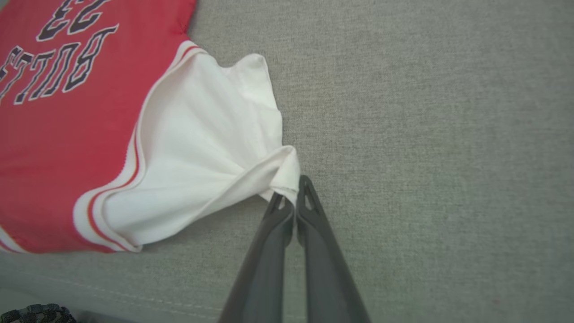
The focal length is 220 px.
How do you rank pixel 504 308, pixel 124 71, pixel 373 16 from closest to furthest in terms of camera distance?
pixel 504 308 → pixel 373 16 → pixel 124 71

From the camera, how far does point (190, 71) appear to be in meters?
0.148

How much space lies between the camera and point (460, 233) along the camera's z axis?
0.372 ft

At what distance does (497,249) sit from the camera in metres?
0.109

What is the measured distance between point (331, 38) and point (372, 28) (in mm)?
27

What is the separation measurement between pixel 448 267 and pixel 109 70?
26.9 centimetres

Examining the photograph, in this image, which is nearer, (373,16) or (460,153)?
(460,153)

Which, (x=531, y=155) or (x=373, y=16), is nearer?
(x=531, y=155)

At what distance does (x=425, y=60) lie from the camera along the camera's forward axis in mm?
137

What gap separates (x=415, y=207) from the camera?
12.0 cm

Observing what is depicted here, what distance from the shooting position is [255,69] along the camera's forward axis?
14.7cm

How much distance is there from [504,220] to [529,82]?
85 mm

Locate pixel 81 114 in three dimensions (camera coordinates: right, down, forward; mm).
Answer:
(-160, -37, 166)

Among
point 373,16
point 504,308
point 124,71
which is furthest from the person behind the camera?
point 124,71

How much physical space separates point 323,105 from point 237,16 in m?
0.098

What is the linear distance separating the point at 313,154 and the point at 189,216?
8.1 centimetres

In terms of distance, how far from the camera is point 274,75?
0.150 m

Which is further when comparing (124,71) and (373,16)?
(124,71)

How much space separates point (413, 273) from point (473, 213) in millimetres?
46

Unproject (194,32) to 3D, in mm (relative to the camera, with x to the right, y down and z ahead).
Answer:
(-71, -100, 168)

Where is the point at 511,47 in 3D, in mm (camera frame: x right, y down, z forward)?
(142, -72, 130)

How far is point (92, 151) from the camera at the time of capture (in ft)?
0.510

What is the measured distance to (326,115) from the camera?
0.139 m
